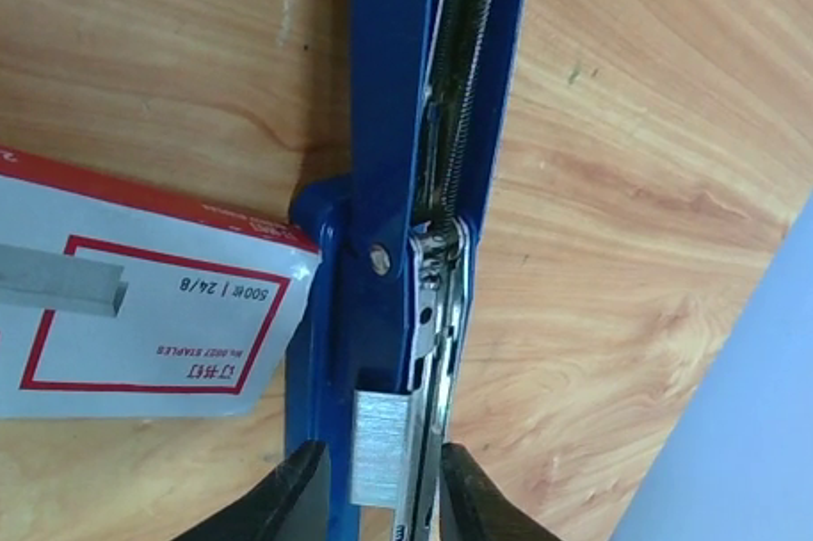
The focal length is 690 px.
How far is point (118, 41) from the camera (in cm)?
10.2
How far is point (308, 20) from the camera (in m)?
0.12
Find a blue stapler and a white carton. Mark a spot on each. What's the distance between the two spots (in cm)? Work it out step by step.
Blue stapler: pixel (436, 13), depth: about 10.8 cm
White carton: pixel (40, 287), depth: about 10.0 cm
Gap in the image plane: about 7.3 cm
Depth gap = 10.8 - 10.0 = 0.8 cm
Straight-line distance = sqrt(gap in the image plane^2 + depth gap^2) = sqrt(7.3^2 + 0.8^2) = 7.3 cm
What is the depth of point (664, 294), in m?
0.31
